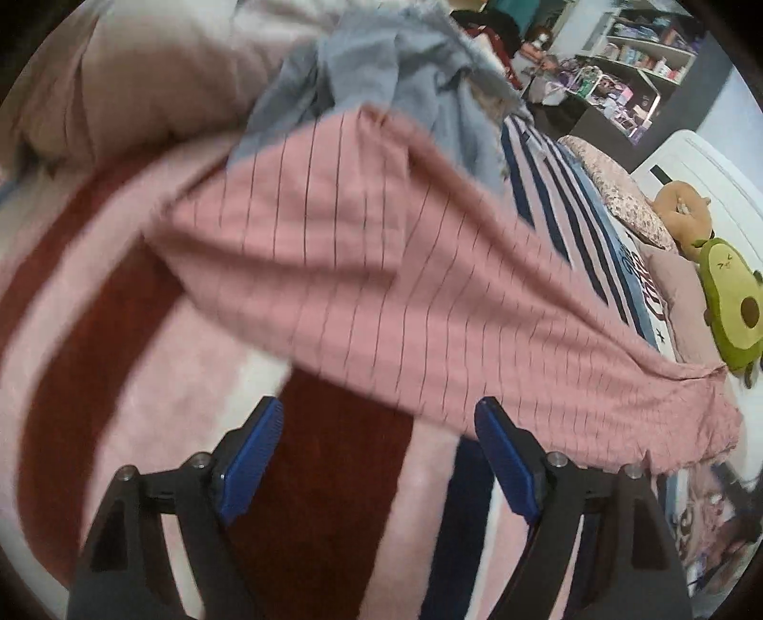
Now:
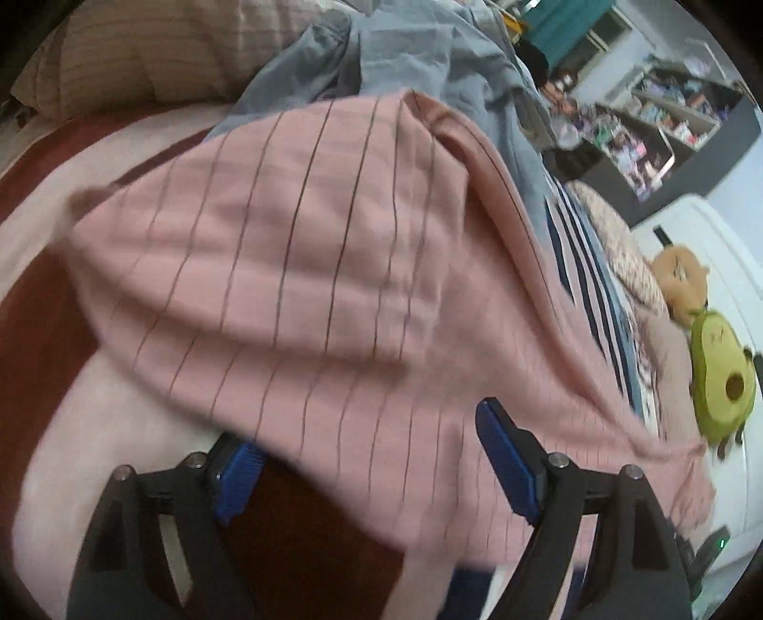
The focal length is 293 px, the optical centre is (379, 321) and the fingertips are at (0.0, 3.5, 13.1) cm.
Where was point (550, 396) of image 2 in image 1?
[518, 300]
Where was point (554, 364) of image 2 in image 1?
[519, 274]
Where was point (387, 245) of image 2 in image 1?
[362, 201]
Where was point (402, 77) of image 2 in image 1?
[363, 87]
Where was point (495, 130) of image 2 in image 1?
[452, 108]
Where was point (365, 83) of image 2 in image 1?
[337, 98]
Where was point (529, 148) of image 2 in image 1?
[482, 118]
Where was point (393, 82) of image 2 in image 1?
[357, 93]
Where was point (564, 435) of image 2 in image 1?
[548, 338]
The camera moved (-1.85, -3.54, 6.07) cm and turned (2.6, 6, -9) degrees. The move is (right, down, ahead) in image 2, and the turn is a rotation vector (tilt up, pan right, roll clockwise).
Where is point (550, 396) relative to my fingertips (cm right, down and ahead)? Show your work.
In image 1: (518, 300)
Lens distortion: too large to triangulate
Estimated depth ≈ 14.6 cm
Right of the camera ≈ 9.9 cm
Down from the camera ≈ 4.4 cm
Offset = (right, down, depth) − fingertips = (9.9, 4.4, 14.6) − (0.0, 3.5, 13.1) = (9.9, 0.9, 1.5) cm
Between the fingers? no
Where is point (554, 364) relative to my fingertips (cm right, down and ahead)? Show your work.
In image 1: (519, 274)
Lens distortion: too large to triangulate
Estimated depth ≈ 15.4 cm
Right of the camera ≈ 10.6 cm
Down from the camera ≈ 2.6 cm
Offset = (right, down, depth) − fingertips = (10.6, 2.6, 15.4) − (0.0, 3.5, 13.1) = (10.6, -0.9, 2.3) cm
Between the fingers? no
